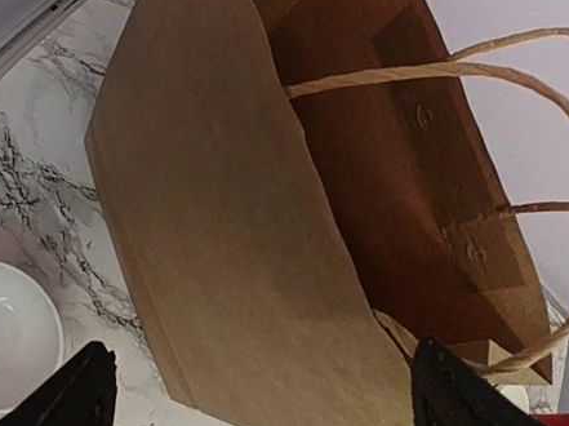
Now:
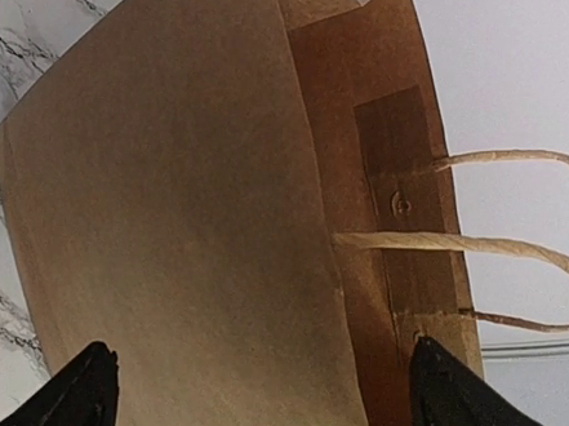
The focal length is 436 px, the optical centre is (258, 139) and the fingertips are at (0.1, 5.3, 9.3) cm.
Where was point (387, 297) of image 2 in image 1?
[434, 214]
